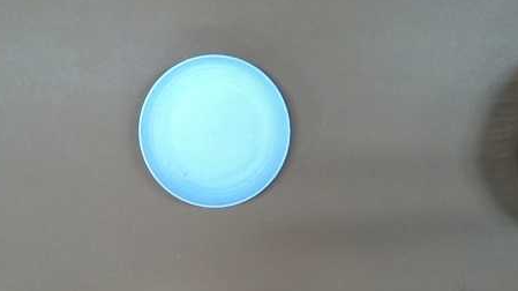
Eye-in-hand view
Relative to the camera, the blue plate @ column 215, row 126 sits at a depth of 60.5 centimetres.
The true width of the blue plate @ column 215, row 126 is 19.8 centimetres.
